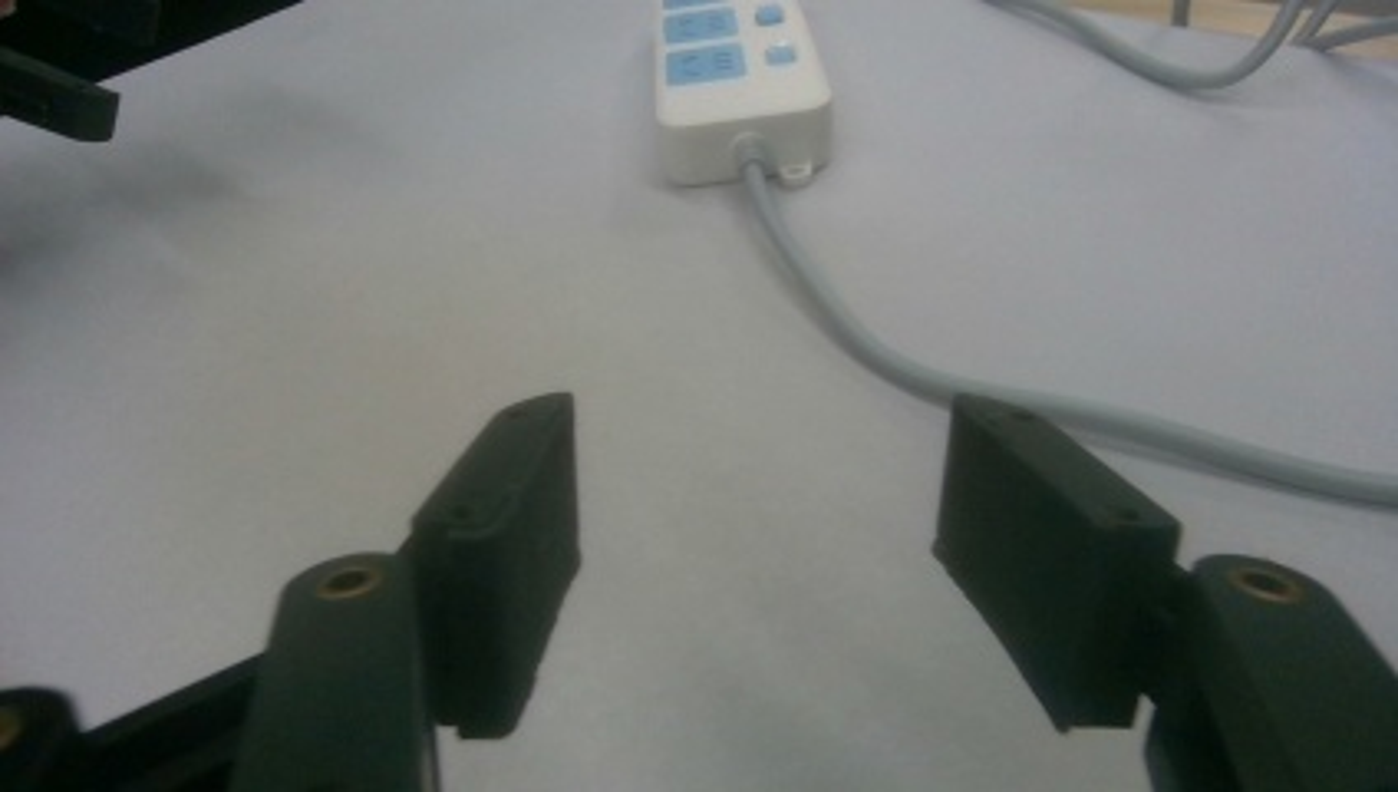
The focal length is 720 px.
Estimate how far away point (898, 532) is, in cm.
18.9
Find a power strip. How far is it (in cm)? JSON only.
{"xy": [740, 74], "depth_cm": 30.3}
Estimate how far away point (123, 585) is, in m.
0.203
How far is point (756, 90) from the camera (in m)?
0.292
